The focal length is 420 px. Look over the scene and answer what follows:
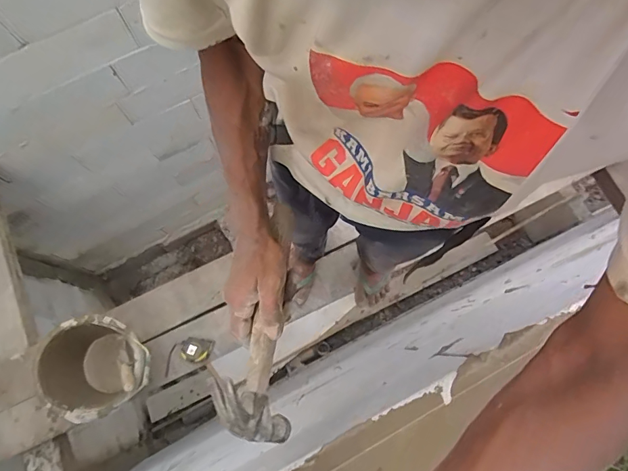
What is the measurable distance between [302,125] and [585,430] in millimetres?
362

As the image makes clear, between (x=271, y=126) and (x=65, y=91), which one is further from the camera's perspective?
(x=65, y=91)

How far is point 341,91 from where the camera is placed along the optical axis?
0.320 m

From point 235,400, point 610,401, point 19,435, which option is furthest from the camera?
point 19,435

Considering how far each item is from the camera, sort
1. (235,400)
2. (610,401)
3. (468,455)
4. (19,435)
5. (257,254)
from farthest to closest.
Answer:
1. (19,435)
2. (257,254)
3. (235,400)
4. (468,455)
5. (610,401)

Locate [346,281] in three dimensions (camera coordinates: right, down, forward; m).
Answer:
(0.115, 0.160, 1.483)

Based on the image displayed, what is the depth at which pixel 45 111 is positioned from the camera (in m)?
1.683

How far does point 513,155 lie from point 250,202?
0.993ft

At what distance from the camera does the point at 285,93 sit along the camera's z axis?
1.506ft

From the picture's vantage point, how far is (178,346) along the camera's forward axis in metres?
1.456

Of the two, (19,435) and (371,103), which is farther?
(19,435)

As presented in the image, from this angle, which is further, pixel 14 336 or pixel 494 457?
pixel 14 336

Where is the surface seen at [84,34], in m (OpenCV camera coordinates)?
(-0.781, -0.684, 1.439)

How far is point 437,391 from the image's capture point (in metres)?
0.569

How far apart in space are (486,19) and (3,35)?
1596mm

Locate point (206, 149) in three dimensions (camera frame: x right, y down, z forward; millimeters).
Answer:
(-627, -501, 2460)

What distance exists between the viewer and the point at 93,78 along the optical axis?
63.42 inches

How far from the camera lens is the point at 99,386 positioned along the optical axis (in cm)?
135.3

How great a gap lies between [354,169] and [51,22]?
1408 millimetres

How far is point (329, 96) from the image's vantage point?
1.092 feet

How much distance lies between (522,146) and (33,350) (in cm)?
171.8

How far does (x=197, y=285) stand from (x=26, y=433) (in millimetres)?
732

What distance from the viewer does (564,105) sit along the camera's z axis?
0.234 meters
